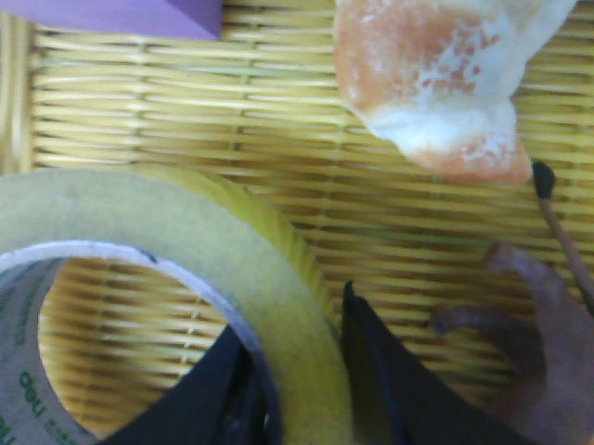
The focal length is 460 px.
The nearer to the camera, of pixel column 221, row 97 and pixel column 497, row 114, is pixel column 497, row 114.
The Euclidean distance from pixel column 376, row 272 to pixel column 221, row 97 measures 8 centimeters.
The camera's distance to pixel column 197, row 71 is greater than its distance to pixel column 508, row 133 by 3 centimeters.
Along the camera's viewing axis, pixel column 376, row 272 is 15 centimeters out.
Pixel column 140, row 322 lies at roughly 16 centimeters from the camera.
Pixel column 508, row 133 lies at a distance from pixel column 197, row 71 of about 10 centimeters.
The camera's distance to pixel column 351, row 214 comes out to 15 centimeters.
